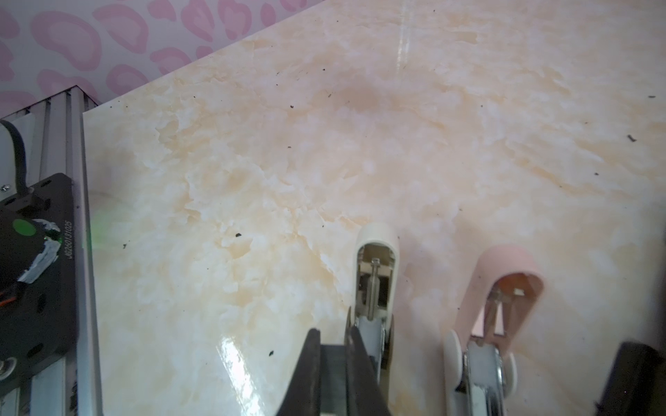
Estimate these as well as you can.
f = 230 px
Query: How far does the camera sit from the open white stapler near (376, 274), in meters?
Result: Around 0.116 meters.
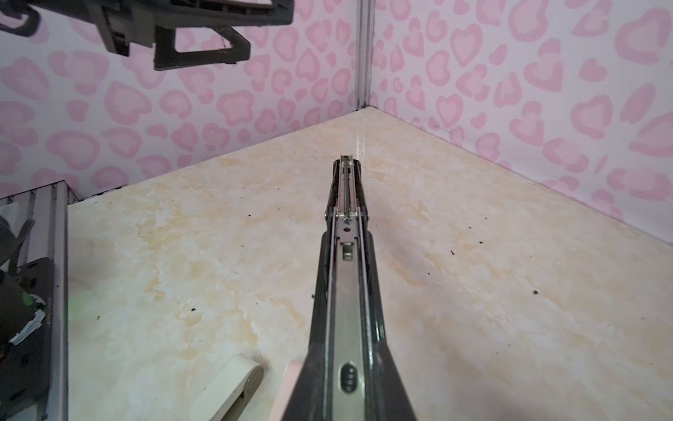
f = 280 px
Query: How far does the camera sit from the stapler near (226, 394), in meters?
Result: Around 0.248 meters.
